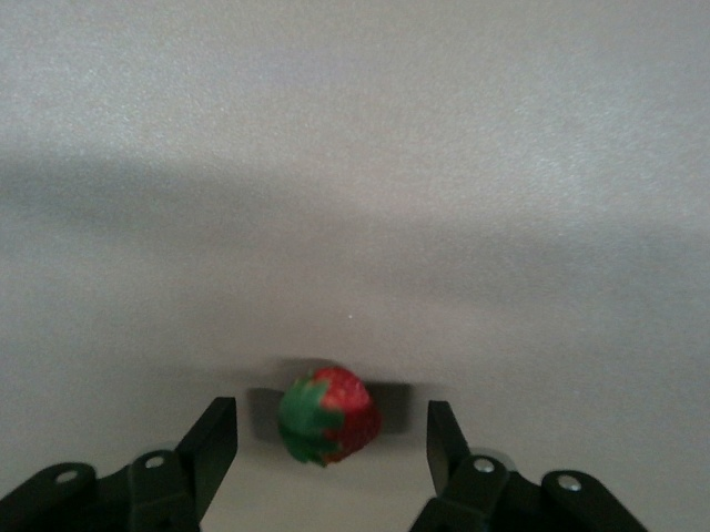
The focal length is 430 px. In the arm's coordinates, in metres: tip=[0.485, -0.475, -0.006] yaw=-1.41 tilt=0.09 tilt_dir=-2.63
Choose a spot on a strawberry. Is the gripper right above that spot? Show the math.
Strawberry: pixel (328, 415)
Where the gripper would land: (331, 433)
Error right in the picture ≈ 0.000 m
Error up in the picture ≈ 0.020 m
Picture right, in the arm's axes = (cos(yaw), sin(yaw)) = (cos(-1.41), sin(-1.41)) = (0.160, -0.987)
Picture up, in the arm's axes = (-sin(yaw), cos(yaw)) = (0.987, 0.160)
Move = error right × picture right + error up × picture up = 0.000 × (0.160, -0.987) + 0.020 × (0.987, 0.160) = (0.020, 0.003) m
New position = tip + move = (0.485, -0.475) + (0.020, 0.003) = (0.505, -0.472) m
Length of the move = √(0.020² + 0.003²) = 0.02022 m
Lined up (within 0.02 m)? 0.02022 ≥ 0.02, so no
